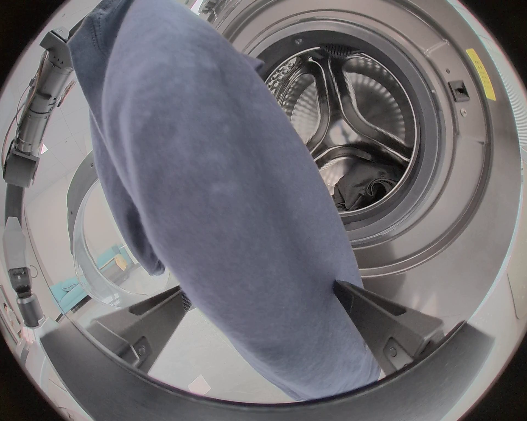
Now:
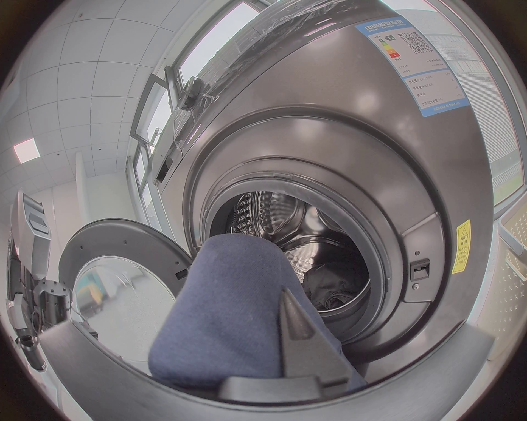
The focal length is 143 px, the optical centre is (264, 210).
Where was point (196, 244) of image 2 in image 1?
hidden
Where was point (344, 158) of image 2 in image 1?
out of view
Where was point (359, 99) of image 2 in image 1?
out of view
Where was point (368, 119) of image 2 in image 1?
out of view
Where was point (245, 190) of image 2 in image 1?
[271, 42]
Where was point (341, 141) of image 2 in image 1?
out of view
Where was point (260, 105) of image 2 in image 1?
out of view
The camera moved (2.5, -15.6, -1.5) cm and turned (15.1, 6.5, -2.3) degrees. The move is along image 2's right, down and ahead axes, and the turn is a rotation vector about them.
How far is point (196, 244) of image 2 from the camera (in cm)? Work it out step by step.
In image 1: hidden, so can't triangulate
Depth ≈ 31.6 cm
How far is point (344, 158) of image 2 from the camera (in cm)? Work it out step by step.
In image 1: out of view, so can't triangulate
Depth ≈ 11.4 cm
